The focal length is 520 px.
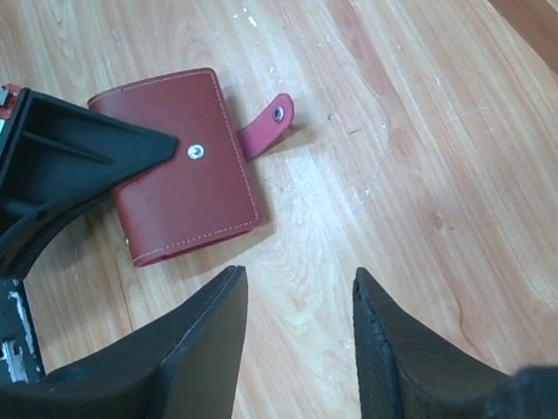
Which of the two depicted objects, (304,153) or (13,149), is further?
(304,153)

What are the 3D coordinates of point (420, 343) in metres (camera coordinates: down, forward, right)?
(0.023, 0.089, 0.025)

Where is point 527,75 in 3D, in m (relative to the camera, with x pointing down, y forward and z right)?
(-0.075, 0.282, 0.139)

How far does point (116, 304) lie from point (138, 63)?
163 mm

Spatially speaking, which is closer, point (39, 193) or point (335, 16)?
point (39, 193)

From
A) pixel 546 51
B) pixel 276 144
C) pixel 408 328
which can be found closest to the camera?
pixel 408 328

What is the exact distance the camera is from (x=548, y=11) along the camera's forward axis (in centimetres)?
24.5

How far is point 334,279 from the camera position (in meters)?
0.29

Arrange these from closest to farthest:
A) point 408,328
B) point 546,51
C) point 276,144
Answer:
1. point 408,328
2. point 546,51
3. point 276,144

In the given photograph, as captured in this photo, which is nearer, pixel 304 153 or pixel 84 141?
pixel 84 141

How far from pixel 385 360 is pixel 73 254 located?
0.31 metres

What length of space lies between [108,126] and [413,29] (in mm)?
186

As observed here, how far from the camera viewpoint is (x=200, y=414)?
0.304 feet

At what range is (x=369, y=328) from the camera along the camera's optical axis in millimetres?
100

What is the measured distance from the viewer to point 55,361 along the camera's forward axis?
1.112ft

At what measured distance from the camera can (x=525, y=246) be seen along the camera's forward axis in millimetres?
266

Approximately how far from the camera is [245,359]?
301mm

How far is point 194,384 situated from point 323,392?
0.694ft

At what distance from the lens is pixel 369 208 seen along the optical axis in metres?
0.30

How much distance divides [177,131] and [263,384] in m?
0.15

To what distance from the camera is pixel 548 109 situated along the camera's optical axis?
0.28m

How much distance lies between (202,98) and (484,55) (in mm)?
167

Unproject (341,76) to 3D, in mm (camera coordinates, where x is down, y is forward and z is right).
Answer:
(-81, 317, 39)
